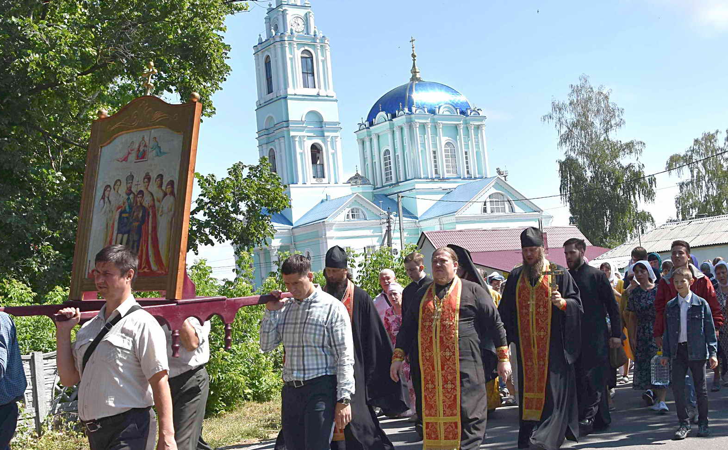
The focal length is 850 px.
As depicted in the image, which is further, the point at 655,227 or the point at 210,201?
the point at 655,227

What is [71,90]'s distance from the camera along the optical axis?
15.5 m

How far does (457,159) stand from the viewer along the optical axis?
233 feet

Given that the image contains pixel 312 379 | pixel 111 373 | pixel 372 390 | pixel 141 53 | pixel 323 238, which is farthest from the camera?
pixel 323 238

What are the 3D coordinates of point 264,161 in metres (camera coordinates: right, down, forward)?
(-2.10, -1.34, 18.07)

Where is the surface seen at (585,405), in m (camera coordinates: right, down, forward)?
(2.18, 1.78, 8.34)

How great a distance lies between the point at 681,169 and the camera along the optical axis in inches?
2057

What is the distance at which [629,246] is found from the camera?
1859 inches

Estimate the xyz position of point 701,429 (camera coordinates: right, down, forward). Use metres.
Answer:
(3.18, 1.93, 7.96)

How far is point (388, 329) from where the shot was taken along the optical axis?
417 inches

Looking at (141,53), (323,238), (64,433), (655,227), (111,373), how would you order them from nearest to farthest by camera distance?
(111,373) → (64,433) → (141,53) → (655,227) → (323,238)

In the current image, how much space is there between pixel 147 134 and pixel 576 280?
4618 mm

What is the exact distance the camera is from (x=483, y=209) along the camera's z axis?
6560 centimetres

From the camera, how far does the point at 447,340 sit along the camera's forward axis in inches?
270

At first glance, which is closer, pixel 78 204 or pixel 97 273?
pixel 97 273

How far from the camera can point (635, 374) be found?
10.4 meters

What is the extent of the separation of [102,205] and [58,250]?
1048 cm

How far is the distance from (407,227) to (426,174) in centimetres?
508

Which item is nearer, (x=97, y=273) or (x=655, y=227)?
(x=97, y=273)

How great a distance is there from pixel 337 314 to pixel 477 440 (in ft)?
6.46

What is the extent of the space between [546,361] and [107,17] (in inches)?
436

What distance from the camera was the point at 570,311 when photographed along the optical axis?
7711mm

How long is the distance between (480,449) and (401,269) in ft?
30.1
